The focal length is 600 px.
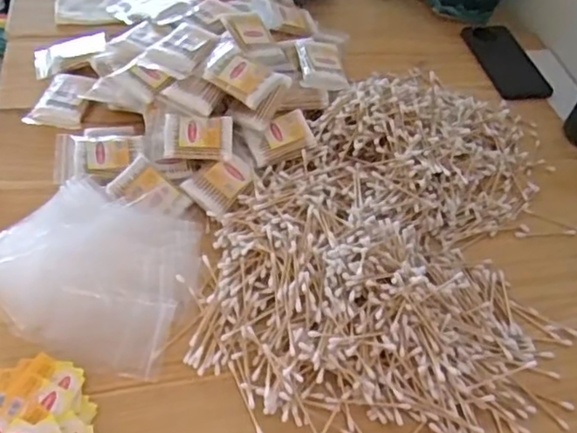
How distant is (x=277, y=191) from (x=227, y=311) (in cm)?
14.1

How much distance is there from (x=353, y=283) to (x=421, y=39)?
471mm

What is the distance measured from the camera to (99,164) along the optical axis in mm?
609

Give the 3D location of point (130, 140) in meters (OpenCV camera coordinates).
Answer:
(-0.167, -0.080, 0.628)

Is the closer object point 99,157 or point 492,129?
point 99,157

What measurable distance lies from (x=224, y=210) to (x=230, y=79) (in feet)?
0.476

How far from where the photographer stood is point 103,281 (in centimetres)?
53.2

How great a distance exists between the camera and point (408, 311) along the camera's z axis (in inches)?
20.66

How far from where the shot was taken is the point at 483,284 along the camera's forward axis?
58.5 cm

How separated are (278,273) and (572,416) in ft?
0.899

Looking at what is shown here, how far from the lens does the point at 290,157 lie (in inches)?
25.57

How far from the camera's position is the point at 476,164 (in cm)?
66.1

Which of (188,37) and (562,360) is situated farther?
(188,37)

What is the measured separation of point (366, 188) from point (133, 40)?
328 mm

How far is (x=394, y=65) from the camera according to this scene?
83.4 centimetres

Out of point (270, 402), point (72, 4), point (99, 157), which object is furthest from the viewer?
point (72, 4)

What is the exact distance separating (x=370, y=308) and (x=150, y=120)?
31.0 cm

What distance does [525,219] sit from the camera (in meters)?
0.637

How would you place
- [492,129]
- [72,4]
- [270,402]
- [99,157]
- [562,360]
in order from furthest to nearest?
[72,4] → [492,129] → [99,157] → [562,360] → [270,402]

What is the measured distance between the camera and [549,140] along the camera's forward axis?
0.721 meters

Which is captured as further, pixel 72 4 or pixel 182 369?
pixel 72 4

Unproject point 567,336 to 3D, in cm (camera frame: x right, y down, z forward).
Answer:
(25.5, 10.9, 55.6)

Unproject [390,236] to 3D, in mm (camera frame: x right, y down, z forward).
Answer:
(95, 18, 560)
